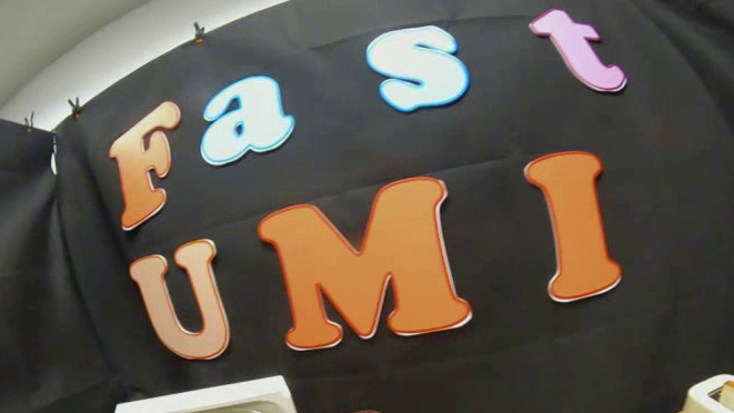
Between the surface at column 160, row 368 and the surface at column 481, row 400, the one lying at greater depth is the surface at column 160, row 368.
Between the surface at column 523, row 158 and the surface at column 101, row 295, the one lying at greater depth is the surface at column 101, row 295.
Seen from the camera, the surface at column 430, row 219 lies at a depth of 65.3 cm.
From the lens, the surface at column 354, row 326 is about 64.6 cm away.
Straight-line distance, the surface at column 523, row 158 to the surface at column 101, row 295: 116.7 cm.
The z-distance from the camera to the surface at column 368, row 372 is 63.0 cm.
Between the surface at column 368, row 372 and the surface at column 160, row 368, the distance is 62.0 cm.
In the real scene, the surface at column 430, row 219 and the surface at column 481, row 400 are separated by 41.4 cm, point to point.
